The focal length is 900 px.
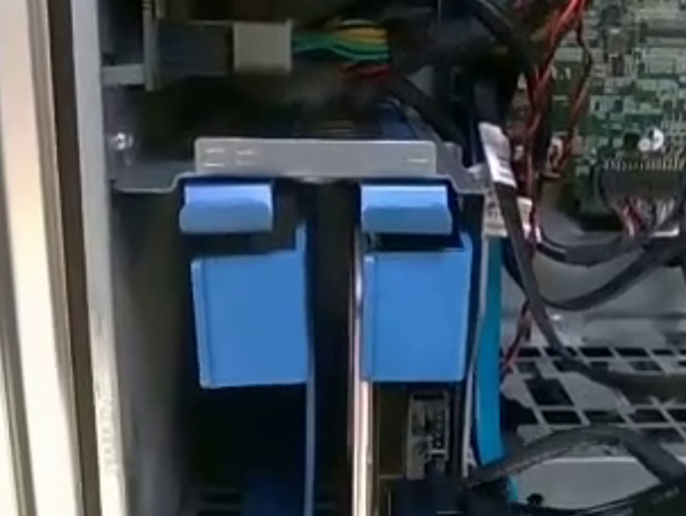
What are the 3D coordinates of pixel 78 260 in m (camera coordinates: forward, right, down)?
(0.156, -0.045, 0.000)

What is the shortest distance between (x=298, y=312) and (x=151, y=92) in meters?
0.051

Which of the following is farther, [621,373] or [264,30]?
[621,373]

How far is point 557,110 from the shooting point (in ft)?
0.981

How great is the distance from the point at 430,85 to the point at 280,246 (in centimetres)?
9.8

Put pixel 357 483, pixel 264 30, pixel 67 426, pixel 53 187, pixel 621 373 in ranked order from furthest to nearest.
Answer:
1. pixel 67 426
2. pixel 53 187
3. pixel 621 373
4. pixel 264 30
5. pixel 357 483

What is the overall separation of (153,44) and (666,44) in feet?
0.627

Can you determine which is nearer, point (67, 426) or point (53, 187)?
point (53, 187)

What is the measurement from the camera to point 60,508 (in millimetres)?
346

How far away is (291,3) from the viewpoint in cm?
28.5

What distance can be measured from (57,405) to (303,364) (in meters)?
0.192

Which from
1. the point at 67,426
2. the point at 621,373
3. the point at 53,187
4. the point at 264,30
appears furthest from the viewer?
the point at 67,426

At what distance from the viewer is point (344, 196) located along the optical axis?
0.585 feet

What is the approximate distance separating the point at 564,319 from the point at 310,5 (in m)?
0.141

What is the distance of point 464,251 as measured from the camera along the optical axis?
170 millimetres

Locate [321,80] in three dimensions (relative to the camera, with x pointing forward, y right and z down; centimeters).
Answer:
(23.5, -0.6, -4.6)

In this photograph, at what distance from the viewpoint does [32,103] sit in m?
0.310

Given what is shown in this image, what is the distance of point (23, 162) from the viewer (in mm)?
315

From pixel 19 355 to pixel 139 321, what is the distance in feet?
0.562

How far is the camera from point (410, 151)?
0.165 meters

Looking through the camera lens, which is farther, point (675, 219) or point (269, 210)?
point (675, 219)

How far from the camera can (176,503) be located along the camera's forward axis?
246 mm

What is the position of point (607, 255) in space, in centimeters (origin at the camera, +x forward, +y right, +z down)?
(30.5, 9.0, -0.1)
